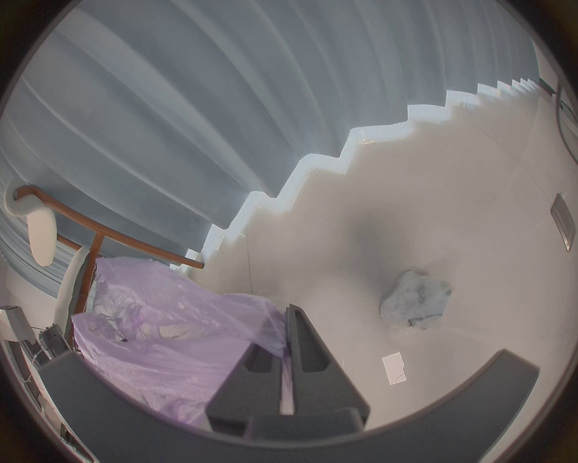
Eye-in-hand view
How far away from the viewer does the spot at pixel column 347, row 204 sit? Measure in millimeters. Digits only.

361

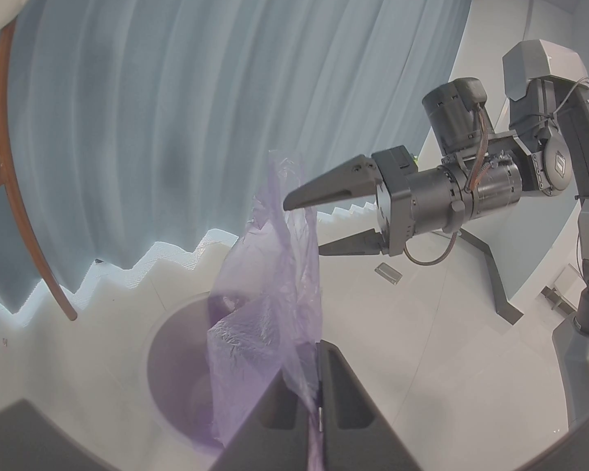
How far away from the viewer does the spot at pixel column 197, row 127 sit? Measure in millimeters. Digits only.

473

